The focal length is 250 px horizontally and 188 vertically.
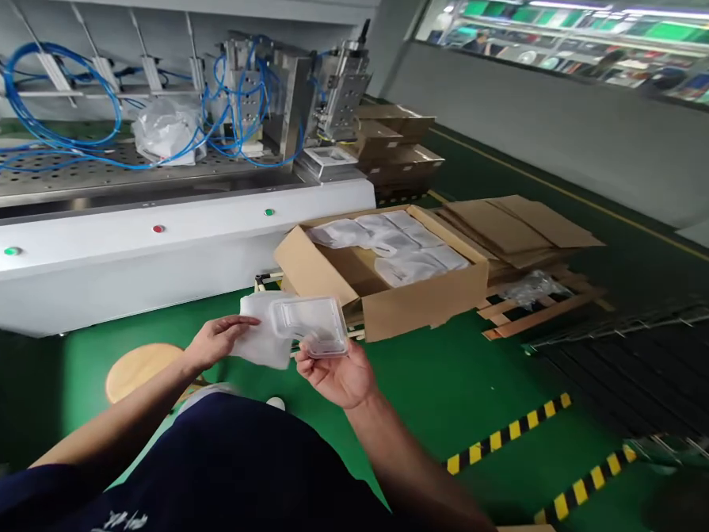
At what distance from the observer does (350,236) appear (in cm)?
82.6

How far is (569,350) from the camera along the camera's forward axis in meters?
1.882

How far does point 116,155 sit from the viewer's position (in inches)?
26.14

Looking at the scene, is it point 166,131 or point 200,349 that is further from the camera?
point 166,131

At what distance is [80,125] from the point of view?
0.690 m

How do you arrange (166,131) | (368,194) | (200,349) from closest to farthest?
(200,349) → (166,131) → (368,194)

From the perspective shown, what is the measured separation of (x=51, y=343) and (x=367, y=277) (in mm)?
1876

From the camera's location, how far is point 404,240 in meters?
0.905

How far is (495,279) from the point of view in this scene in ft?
6.257

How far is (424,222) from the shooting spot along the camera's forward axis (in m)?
1.017

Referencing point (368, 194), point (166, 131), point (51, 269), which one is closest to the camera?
point (51, 269)

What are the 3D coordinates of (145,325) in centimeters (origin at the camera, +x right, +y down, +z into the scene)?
(-124.3, 48.5, 121.6)

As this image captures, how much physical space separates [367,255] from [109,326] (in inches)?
62.02

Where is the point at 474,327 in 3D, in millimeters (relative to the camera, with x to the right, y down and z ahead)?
(858, 616, 2233)

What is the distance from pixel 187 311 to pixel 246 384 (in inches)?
26.87

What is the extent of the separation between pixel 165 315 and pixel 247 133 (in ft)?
4.542

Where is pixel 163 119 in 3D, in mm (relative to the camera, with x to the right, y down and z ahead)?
(-561, -592, 625)

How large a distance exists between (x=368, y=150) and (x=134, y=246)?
6.806 ft

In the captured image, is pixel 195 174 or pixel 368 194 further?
pixel 368 194

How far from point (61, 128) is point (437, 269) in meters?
1.462

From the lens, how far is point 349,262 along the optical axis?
75.8 cm

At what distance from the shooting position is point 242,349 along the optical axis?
1.301 feet

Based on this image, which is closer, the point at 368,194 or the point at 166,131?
the point at 166,131
